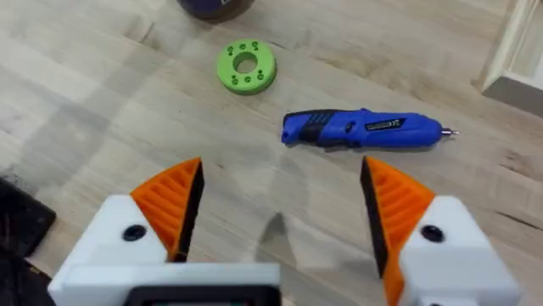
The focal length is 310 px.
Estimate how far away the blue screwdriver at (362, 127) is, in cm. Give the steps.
Physical span ≈ 22.2 cm
Edges: (283, 127), (451, 129)
Apparent span = sqrt((451 - 283)^2 + (129 - 127)^2) = 168 px
Distance = focal length * physical span / apparent span = 310 * 22.2 / 168 = 41.0 cm
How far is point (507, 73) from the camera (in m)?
0.389
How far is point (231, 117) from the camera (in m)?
0.463
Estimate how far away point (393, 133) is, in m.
0.391
